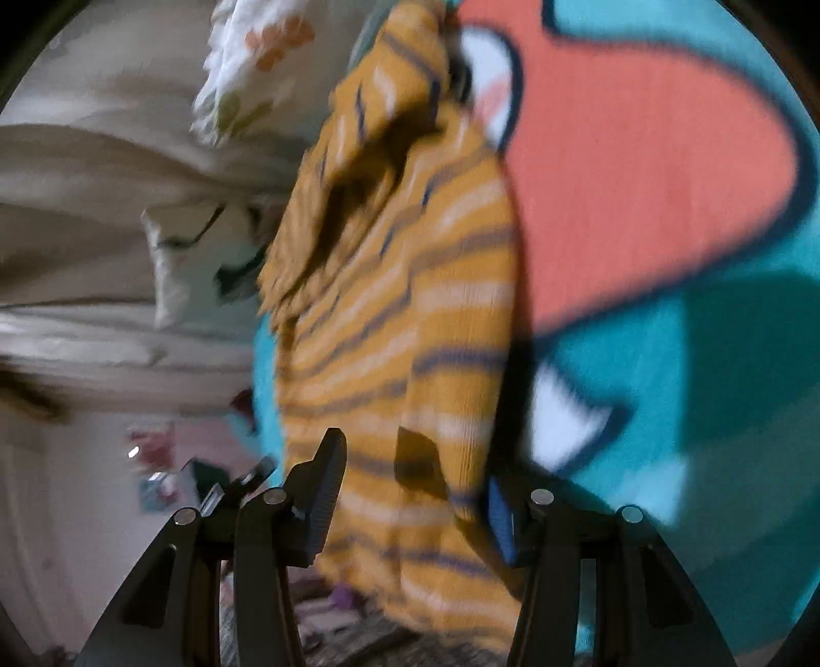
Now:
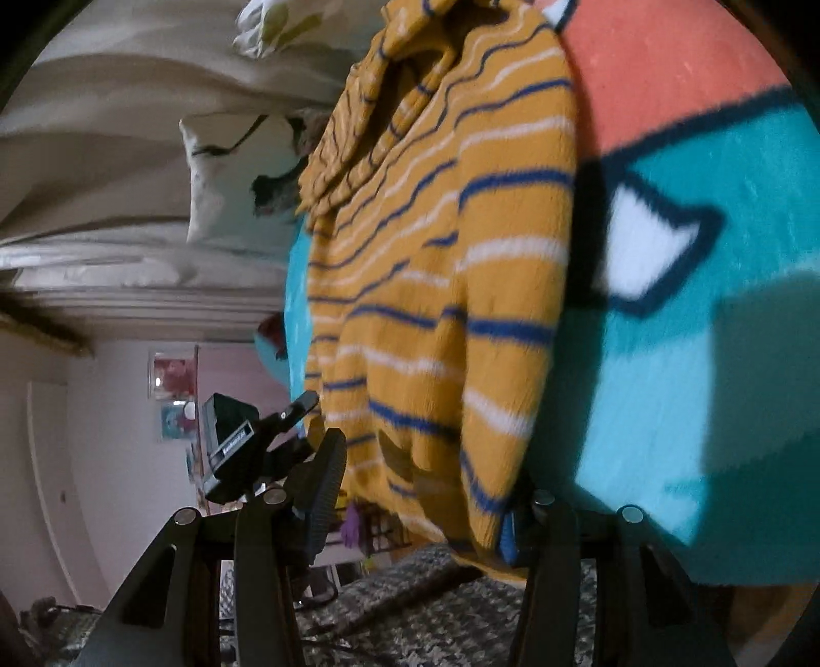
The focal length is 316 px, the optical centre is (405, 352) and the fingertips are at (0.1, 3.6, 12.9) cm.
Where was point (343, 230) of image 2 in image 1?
[303, 340]
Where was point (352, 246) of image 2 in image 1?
[313, 360]
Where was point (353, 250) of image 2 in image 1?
[314, 365]
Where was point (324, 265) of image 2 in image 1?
[288, 373]
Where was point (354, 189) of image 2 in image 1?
[311, 301]
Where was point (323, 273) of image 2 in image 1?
[288, 384]
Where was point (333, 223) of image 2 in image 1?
[294, 331]
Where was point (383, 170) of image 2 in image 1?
[336, 289]
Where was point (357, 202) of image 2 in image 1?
[314, 316]
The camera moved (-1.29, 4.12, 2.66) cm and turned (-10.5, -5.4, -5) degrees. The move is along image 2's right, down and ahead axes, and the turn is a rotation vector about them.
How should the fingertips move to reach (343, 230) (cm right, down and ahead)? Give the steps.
Same point in image 1: (303, 340)
Lens distortion: too large to triangulate
Depth ≈ 28.7 cm
Right of the camera ≈ -6.0 cm
Down from the camera ≈ -11.9 cm
From the fingertips = (right, down, depth) - fingertips = (-6.0, -11.9, 28.7) - (0.1, 3.6, 12.9) = (-6.1, -15.5, 15.8) cm
If I closed now, would that point be between the fingertips? no
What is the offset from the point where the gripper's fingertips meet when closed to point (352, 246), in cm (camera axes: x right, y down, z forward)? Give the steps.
Same point in image 1: (313, 360)
Lens distortion: too large to triangulate
Depth ≈ 25.9 cm
Right of the camera ≈ -4.6 cm
Down from the camera ≈ -9.2 cm
From the fingertips = (right, down, depth) - fingertips = (-4.6, -9.2, 25.9) - (0.1, 3.6, 12.9) = (-4.7, -12.8, 13.0) cm
If I closed now, would that point be between the fingertips? no
